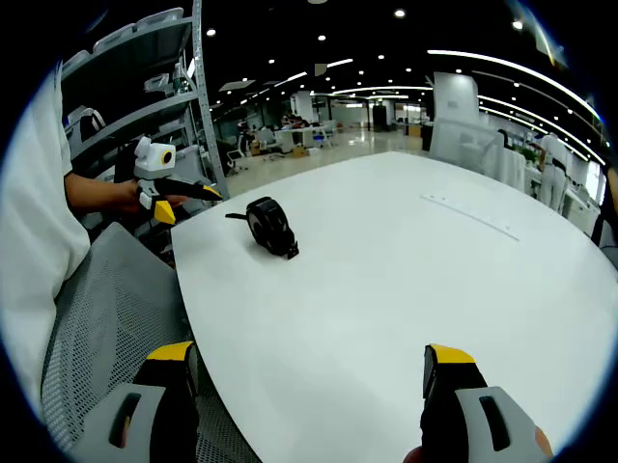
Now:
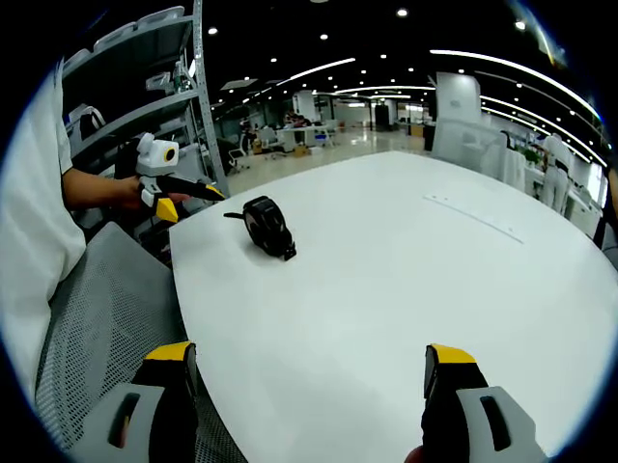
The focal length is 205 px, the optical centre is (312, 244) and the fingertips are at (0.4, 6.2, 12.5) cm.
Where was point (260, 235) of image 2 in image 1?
[263, 235]
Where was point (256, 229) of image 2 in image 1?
[259, 229]
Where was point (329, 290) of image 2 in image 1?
[332, 288]
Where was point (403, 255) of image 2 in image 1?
[402, 253]
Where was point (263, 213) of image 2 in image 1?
[266, 213]
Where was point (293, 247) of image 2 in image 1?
[296, 246]
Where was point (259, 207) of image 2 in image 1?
[262, 208]
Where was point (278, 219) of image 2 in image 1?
[281, 219]
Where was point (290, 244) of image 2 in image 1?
[292, 243]
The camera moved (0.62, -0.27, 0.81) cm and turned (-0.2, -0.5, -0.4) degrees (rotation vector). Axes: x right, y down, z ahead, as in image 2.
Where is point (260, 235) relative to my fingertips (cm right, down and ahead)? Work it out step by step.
In image 1: (263, 235)
Lens distortion: small
Corrected for the turn = (263, 235) rotated by (0.2, 0.5, 0.4) degrees = (265, 234)
Shift in x = 265 - 260 = 5 px, too small to triangulate
Estimated depth ≈ 33.6 cm
Right of the camera ≈ -8.8 cm
Down from the camera ≈ -1.5 cm
Offset = (right, down, depth) - fingertips = (-8.8, -1.5, 33.6) - (0.4, 6.2, 12.5) = (-9.2, -7.7, 21.1) cm
Is that point where the fingertips would close? no
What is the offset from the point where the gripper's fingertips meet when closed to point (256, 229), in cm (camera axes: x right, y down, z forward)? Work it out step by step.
In image 1: (259, 229)
Lens distortion: small
Corrected for the turn = (259, 229) rotated by (0.2, 0.5, 0.4) degrees = (261, 228)
Shift in x = 261 - 256 = 5 px, too small to triangulate
Estimated depth ≈ 33.6 cm
Right of the camera ≈ -9.5 cm
Down from the camera ≈ -2.6 cm
Offset = (right, down, depth) - fingertips = (-9.5, -2.6, 33.6) - (0.4, 6.2, 12.5) = (-9.9, -8.8, 21.1) cm
Is that point where the fingertips would close? no
